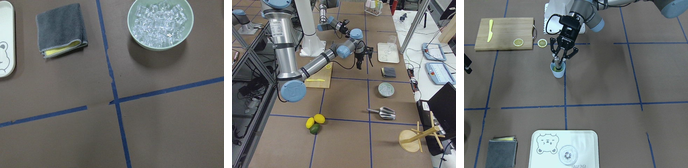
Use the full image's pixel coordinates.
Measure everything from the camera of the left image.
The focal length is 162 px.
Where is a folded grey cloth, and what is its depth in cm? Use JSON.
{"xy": [61, 28], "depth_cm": 41.1}
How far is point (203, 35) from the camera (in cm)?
37.6
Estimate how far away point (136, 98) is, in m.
0.37
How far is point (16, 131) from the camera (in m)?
0.40
